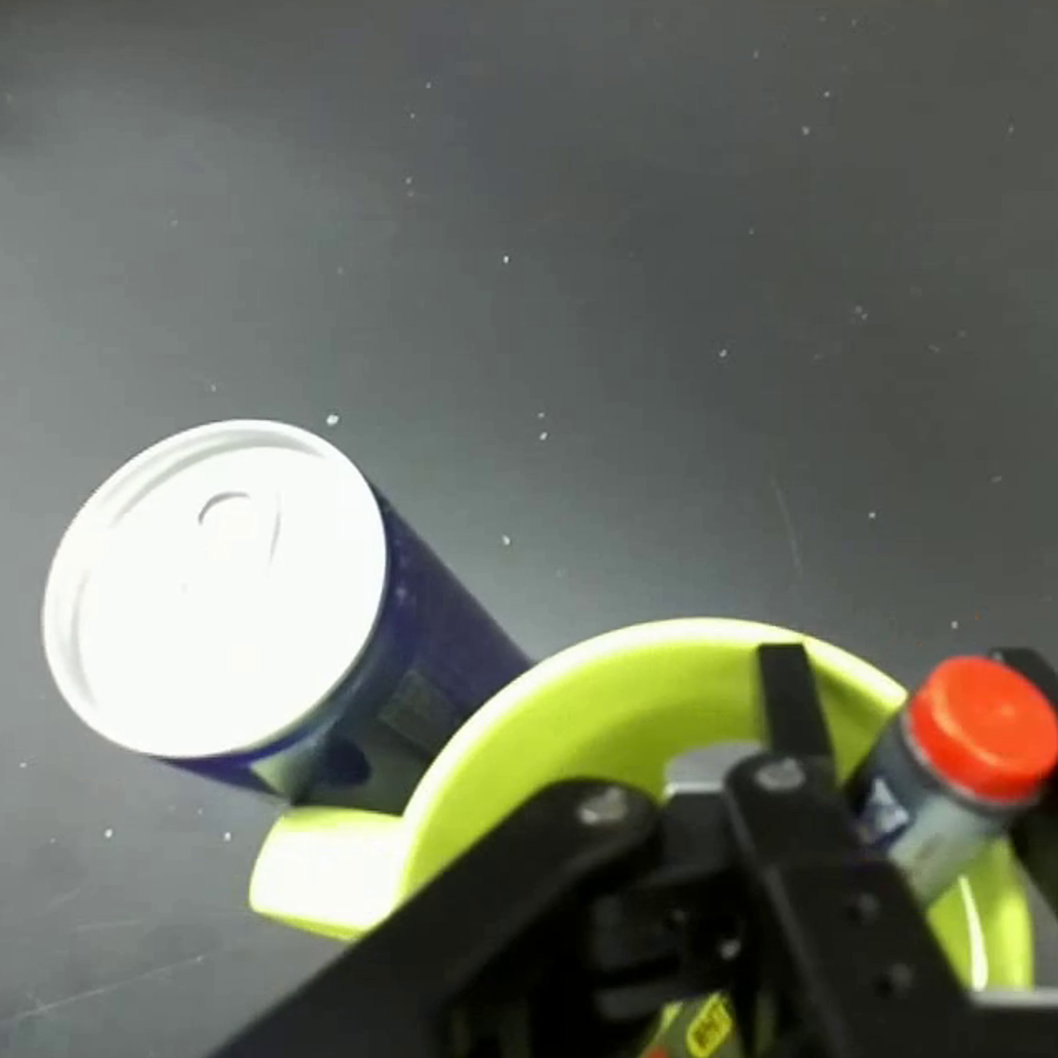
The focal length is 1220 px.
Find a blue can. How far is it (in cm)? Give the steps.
Position in the image: (279, 651)
Opposite edges: (153, 754), (383, 498)
Size in pixels = √((383 − 153)² + (754 − 498)²) = 344 px
Physical size ≈ 4.6 cm
Depth = focal length × physical size / size in pixels = 1220 × 4.6 / 344 = 16.3 cm
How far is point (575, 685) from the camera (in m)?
0.159
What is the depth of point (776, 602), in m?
0.268
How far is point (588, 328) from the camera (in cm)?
30.2
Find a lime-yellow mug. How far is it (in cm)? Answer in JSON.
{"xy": [641, 693], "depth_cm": 16.5}
